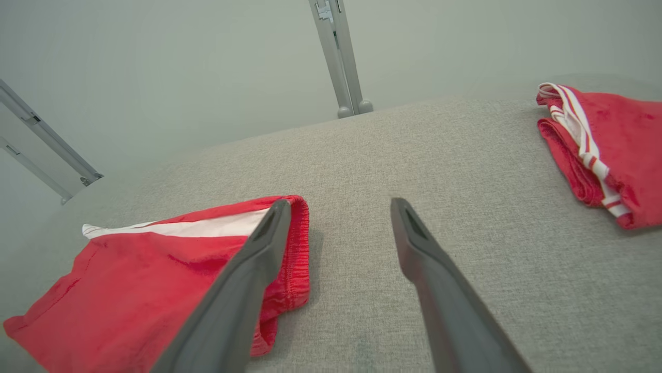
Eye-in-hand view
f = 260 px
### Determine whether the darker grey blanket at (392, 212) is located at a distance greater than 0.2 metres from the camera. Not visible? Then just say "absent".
absent

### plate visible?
No.

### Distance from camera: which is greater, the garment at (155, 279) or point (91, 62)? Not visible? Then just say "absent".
point (91, 62)

